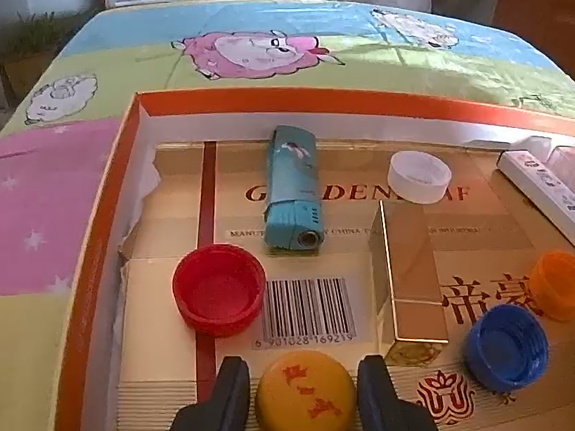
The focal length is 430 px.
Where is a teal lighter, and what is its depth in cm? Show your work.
Pixel: (293, 214)
Endpoints: (267, 188), (318, 188)
Span in the image = 318 - 267 = 51 px
Real span ≈ 2.1 cm
Distance = focal length · real span / span in the image = 430 · 2.1 / 51 = 17.7 cm
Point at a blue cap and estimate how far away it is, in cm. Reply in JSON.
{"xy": [507, 344], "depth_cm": 13.9}
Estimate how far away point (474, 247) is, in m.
0.18
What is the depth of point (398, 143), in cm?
23.2
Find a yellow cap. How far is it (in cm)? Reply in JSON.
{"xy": [304, 396], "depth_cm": 11.7}
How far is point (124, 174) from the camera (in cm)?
16.7
